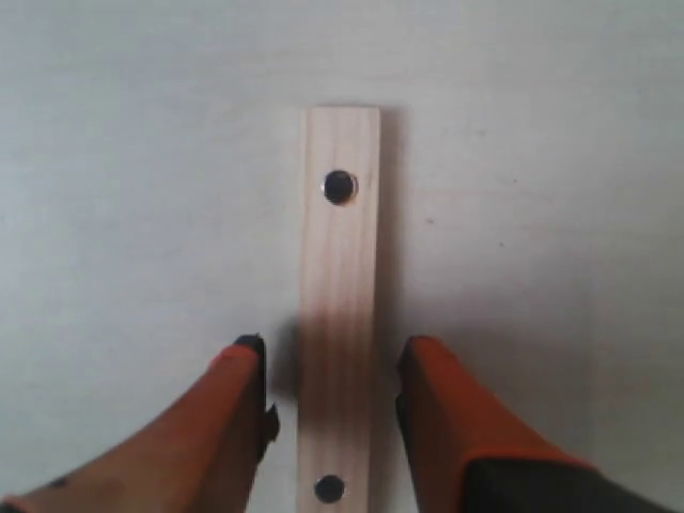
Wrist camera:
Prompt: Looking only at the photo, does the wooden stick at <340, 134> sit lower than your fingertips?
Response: no

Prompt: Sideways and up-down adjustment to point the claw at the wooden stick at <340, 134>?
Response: right: 0.001 metres and up: 0.052 metres

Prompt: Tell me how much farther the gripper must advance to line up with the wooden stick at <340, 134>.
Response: 0.015 metres

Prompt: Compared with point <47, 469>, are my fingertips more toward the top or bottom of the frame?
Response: top

